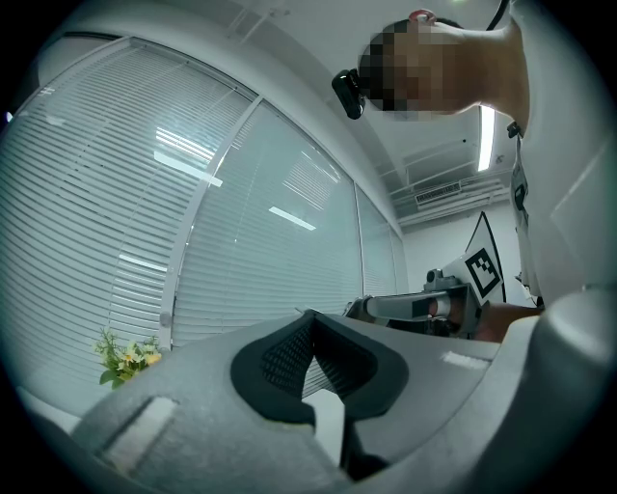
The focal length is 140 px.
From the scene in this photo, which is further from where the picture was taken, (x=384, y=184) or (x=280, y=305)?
(x=384, y=184)

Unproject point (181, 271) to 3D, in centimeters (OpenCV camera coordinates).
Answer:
(-36.3, 7.3, 33.2)

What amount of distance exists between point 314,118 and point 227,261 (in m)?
1.507

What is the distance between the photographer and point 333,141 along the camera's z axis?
1.278m

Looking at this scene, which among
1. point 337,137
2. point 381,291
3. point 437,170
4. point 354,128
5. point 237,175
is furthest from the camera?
point 437,170

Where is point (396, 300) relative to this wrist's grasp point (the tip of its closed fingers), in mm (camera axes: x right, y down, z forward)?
(100, 14, 48)

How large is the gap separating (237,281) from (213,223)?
0.210m

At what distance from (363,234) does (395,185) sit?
222.6cm

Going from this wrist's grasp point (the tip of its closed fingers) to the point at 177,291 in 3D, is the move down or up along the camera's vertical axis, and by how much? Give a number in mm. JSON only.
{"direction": "down", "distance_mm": 74}

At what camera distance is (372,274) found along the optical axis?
120.0 centimetres

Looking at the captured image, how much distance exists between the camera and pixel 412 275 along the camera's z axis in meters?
2.465

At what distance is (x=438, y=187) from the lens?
1985mm

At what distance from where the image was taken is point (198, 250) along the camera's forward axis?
379mm

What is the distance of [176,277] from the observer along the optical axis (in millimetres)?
313

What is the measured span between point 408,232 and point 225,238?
3420mm

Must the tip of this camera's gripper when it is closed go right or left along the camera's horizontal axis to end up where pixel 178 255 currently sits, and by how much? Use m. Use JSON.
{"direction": "left", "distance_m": 0.375}

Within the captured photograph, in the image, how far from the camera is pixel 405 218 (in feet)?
8.910

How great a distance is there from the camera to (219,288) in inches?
15.87

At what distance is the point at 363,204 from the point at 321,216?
0.807 meters

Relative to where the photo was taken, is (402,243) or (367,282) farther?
(402,243)

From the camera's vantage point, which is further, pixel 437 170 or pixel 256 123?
pixel 437 170

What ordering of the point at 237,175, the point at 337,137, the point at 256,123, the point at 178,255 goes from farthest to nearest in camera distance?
the point at 337,137 → the point at 256,123 → the point at 237,175 → the point at 178,255

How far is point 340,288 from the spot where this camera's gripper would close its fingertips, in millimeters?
775

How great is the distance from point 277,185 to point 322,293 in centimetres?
58.3

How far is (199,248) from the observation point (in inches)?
15.04

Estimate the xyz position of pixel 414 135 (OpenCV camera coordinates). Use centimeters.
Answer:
(155.8, -165.1, 158.1)

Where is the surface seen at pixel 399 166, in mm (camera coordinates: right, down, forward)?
(1585, -1404, 2142)
